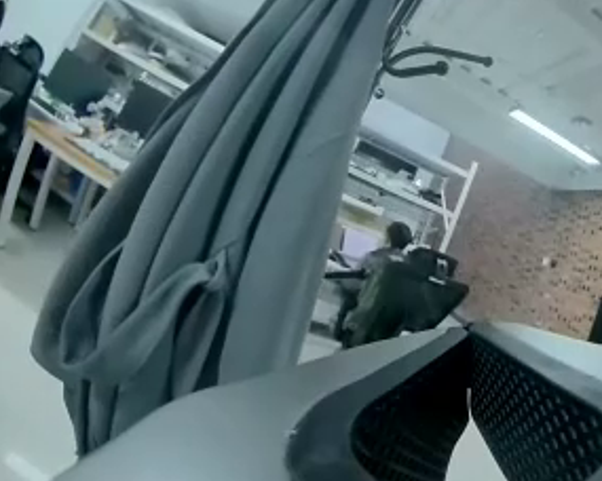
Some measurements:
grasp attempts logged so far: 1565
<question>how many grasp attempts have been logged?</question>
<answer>1565 grasp attempts</answer>
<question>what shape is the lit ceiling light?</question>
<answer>Long, thin and straight</answer>
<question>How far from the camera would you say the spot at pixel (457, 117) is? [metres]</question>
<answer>approx. 3.14 metres</answer>
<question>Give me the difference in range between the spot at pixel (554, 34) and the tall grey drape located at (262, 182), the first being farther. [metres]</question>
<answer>approx. 1.17 metres</answer>
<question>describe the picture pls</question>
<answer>A tilted view of an office or lab, with grey cloth hanging from a rack in front and someone sitting at a desk by white shelves in the back.</answer>
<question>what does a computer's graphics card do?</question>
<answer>It renders images for the display and can run many calculations in parallel.</answer>
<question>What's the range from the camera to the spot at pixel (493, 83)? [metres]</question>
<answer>approx. 2.50 metres</answer>
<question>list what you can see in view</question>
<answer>Hanging grey fabric, a coat rack, desks with monitors, shelves, office chairs, a seated person, a brick-patterned wall and a ceiling light.</answer>
